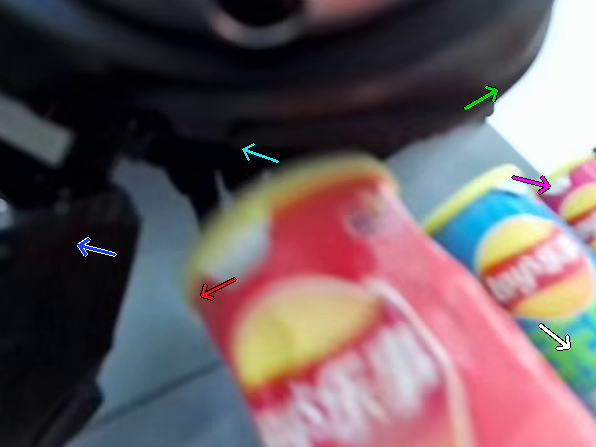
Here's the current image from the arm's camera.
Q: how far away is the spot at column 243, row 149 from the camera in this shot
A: 6.8 cm
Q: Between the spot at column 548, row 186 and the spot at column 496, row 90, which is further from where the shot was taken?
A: the spot at column 548, row 186
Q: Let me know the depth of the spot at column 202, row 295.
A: 8.8 cm
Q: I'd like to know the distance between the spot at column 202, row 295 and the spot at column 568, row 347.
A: 16.7 cm
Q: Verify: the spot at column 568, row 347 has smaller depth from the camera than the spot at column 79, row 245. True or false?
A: false
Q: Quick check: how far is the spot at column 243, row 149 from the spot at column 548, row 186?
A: 27.5 cm
